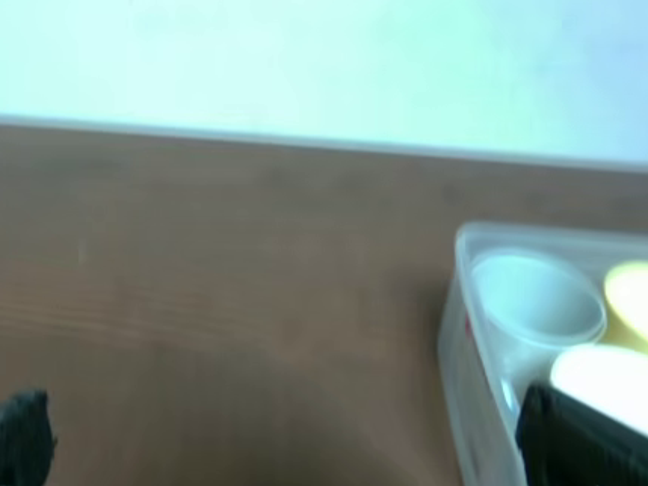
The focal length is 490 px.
The spot at pixel (x=360, y=85) sits 22 in from the camera.
Straight-line distance, the spot at pixel (x=40, y=237) to the spot at pixel (x=467, y=147): 19 in.
Checking the spot at pixel (x=541, y=192) against the spot at pixel (x=497, y=290), the farther from the camera turns out to be the spot at pixel (x=541, y=192).
The spot at pixel (x=40, y=237) appears at a camera distance of 17 in.
Of the spot at pixel (x=218, y=135) and the spot at pixel (x=228, y=273), nearest the camera position is the spot at pixel (x=228, y=273).
Relative to the camera, the spot at pixel (x=467, y=147) sits at a depth of 24 in.
